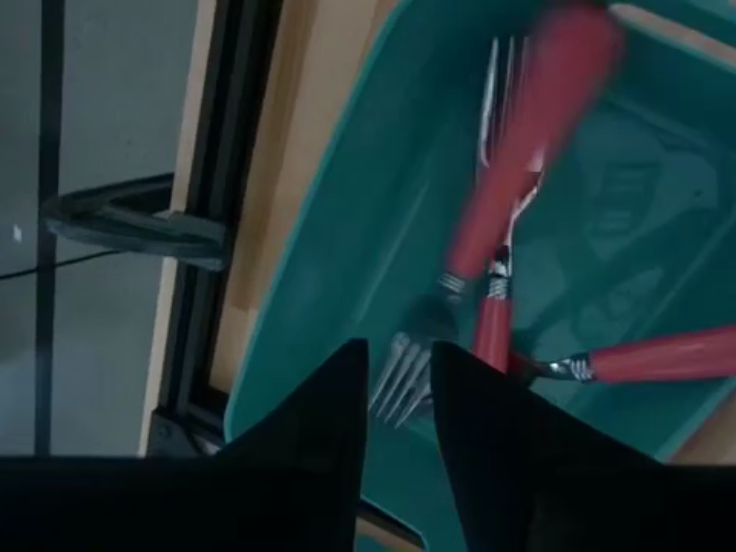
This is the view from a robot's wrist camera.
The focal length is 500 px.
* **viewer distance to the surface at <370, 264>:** 22.4 cm
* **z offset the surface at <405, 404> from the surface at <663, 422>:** 6.9 cm
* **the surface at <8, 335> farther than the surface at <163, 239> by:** 141.2 cm
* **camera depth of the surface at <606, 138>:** 19.0 cm
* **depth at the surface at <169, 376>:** 27.4 cm
